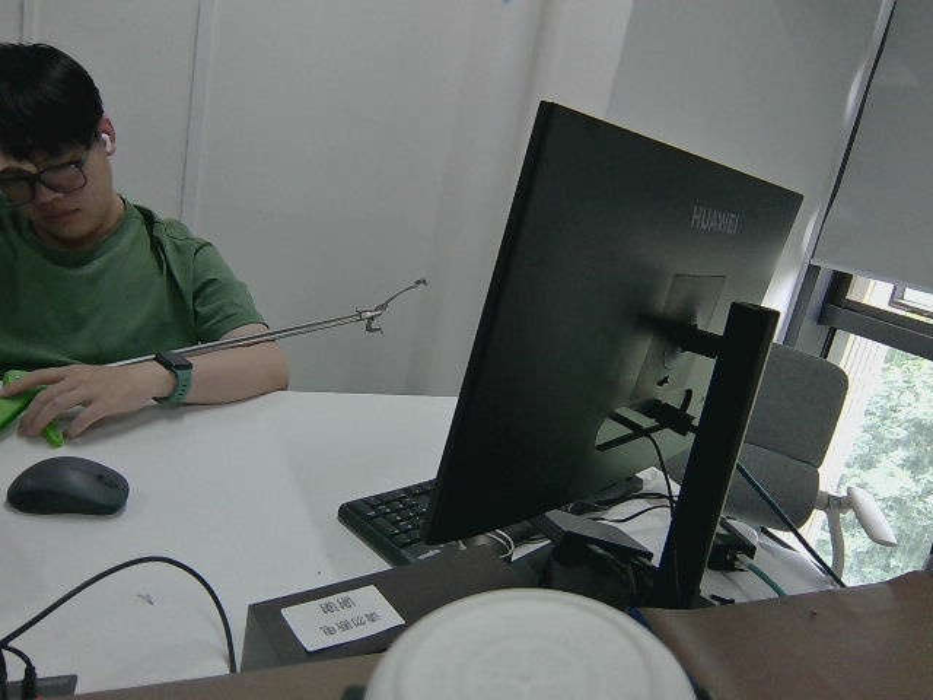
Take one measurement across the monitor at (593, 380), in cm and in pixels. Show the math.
True size ~ 31.3 cm
Edges: (551, 508), (672, 145)
Size in pixels = sqrt((672 - 551)**2 + (508 - 145)**2) = 383 px
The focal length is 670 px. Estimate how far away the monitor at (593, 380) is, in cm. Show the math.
Distance = focal length * true size / size in pixels = 670 * 31.3 / 383 = 54.8 cm
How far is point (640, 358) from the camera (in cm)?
59.1
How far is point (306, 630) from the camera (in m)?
0.478
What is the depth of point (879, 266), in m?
2.059
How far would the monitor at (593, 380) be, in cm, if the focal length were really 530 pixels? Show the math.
Distance = focal length * true size / size in pixels = 530 * 31.3 / 383 = 43.3 cm
